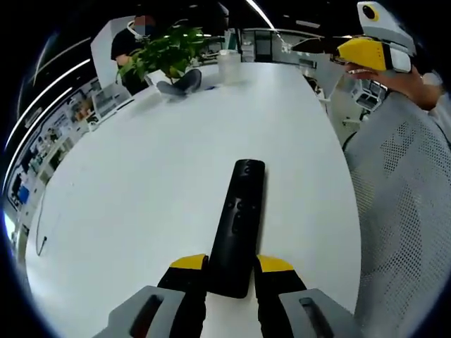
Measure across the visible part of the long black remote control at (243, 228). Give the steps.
True size ≈ 3.4 cm
Edge pixels: (219, 223), (258, 232)
Apparent size = √((258 − 219)² + (232 − 223)²) = 40 px
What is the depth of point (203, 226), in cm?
14.9
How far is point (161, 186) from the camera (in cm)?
18.8
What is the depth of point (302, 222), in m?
0.14
